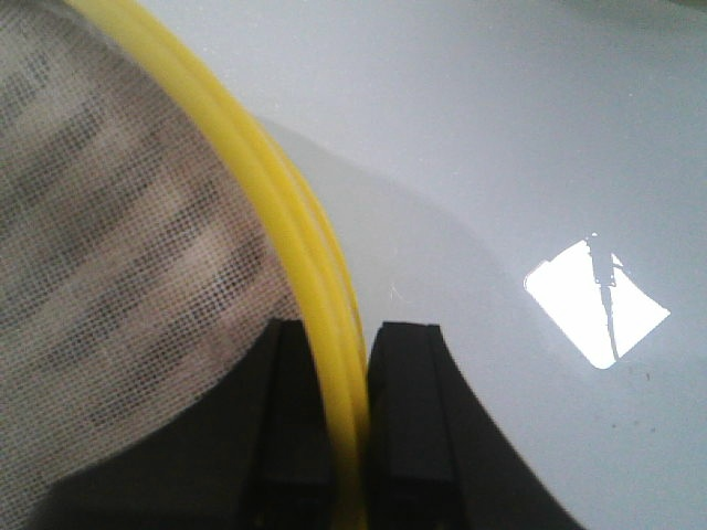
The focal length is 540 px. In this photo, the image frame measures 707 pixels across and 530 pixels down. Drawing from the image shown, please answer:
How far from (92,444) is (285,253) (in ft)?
0.373

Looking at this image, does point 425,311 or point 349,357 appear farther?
point 425,311

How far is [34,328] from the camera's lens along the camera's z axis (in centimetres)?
15.9

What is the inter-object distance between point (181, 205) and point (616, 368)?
0.168 metres

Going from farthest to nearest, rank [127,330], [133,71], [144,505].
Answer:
[127,330], [133,71], [144,505]

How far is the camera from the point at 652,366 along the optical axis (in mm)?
206

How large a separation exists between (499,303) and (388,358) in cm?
11.8

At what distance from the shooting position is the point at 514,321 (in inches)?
8.15

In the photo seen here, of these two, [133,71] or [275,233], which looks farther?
[133,71]

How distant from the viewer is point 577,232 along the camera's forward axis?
0.208 m

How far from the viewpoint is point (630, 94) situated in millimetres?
208

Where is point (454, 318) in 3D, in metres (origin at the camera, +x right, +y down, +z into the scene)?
(0.038, 0.030, 0.207)

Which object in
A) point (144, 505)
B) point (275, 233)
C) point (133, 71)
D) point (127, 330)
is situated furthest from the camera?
point (127, 330)

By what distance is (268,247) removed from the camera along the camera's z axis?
131 millimetres

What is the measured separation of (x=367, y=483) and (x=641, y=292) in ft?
0.534

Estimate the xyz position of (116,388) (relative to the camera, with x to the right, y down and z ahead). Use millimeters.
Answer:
(-67, 42, 154)

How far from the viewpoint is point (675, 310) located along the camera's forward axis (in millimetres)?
206

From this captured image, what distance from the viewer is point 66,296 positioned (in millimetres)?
155

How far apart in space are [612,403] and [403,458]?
161 mm

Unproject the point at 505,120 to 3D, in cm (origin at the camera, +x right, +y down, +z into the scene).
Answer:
(5.8, -4.6, 20.9)

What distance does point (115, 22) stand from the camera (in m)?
0.089

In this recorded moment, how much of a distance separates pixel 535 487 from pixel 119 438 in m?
0.127

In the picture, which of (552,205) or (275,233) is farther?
(552,205)
